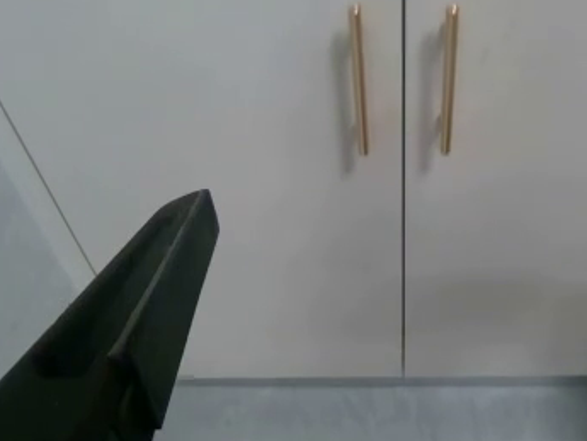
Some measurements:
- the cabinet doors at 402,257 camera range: 26 in
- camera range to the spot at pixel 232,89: 21 in
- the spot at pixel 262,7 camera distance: 19 in
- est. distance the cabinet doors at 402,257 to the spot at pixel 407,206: 3 in
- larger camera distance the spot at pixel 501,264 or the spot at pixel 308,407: the spot at pixel 308,407
